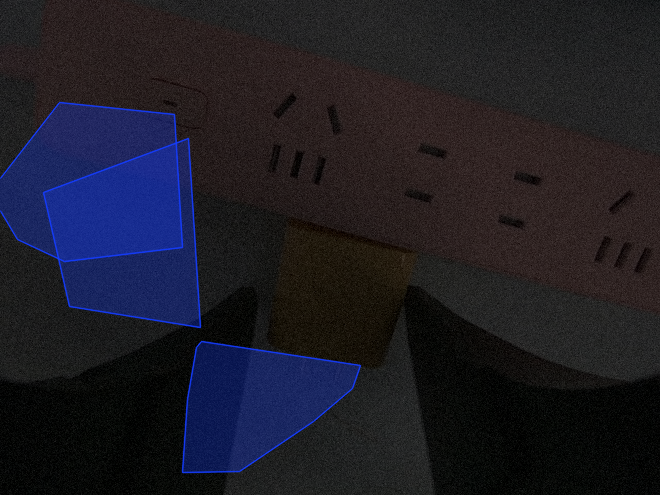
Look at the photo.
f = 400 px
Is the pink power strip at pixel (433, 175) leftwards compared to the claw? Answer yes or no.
no
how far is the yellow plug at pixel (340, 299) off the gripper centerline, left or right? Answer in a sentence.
In the left-right direction, the yellow plug at pixel (340, 299) is displaced from the claw by 4 mm right.
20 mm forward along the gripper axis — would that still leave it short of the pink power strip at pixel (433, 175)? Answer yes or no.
no
